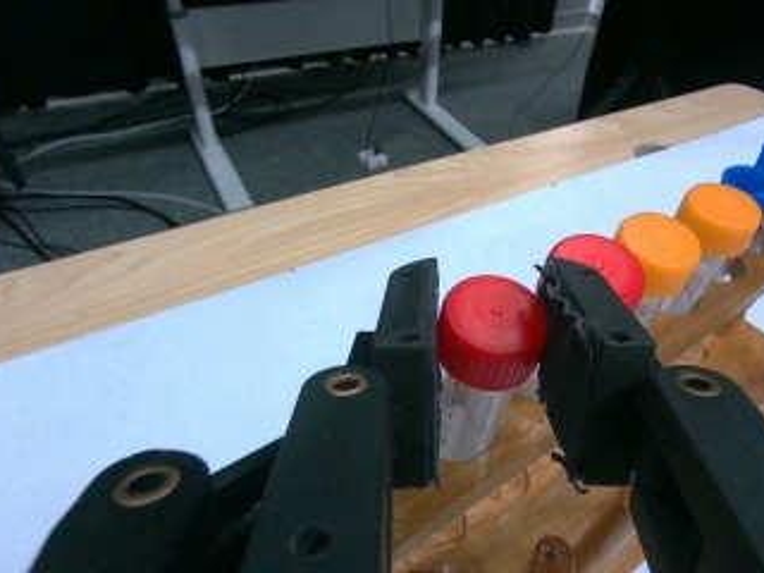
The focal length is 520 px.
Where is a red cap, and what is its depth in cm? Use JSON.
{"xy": [493, 321], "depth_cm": 9.5}
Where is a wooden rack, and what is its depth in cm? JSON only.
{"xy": [481, 531], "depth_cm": 18.2}
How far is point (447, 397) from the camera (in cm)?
10.1
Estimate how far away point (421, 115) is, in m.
1.84
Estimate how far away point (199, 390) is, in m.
0.23
